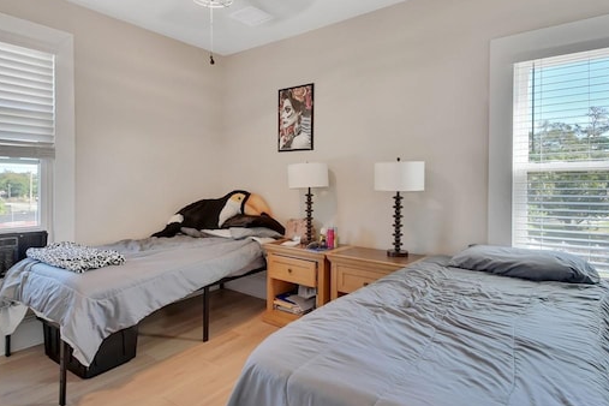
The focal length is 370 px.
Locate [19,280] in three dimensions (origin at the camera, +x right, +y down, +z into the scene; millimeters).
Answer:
(-1801, 490, 2303)

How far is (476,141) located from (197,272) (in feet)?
7.04

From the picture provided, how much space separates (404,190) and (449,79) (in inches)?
35.4

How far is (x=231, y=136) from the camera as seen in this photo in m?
4.10

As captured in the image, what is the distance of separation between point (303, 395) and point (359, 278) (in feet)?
5.67

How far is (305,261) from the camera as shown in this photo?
2922 millimetres

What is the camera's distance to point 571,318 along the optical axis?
4.45ft

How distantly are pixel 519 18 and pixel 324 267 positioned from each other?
84.1 inches

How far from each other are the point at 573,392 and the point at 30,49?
3505 mm

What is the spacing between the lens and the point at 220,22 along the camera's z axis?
10.7 ft

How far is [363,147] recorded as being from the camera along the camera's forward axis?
3.14 meters

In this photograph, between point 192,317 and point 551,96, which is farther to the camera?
point 192,317

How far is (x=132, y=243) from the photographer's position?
10.1ft

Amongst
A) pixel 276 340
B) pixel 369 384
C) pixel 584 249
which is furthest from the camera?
pixel 584 249

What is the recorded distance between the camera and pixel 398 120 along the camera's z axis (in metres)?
2.94

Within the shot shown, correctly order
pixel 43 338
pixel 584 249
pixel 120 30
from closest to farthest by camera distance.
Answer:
pixel 584 249 < pixel 43 338 < pixel 120 30

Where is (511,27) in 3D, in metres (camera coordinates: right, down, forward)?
(1.36, -1.16, 2.47)

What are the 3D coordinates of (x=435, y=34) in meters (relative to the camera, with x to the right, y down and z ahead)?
(0.96, -1.24, 2.76)

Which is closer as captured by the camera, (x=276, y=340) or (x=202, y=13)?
(x=276, y=340)

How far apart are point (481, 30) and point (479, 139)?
0.75m

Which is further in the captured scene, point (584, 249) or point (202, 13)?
point (202, 13)

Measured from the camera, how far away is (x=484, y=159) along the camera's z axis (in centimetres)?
256

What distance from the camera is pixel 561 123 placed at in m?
2.31
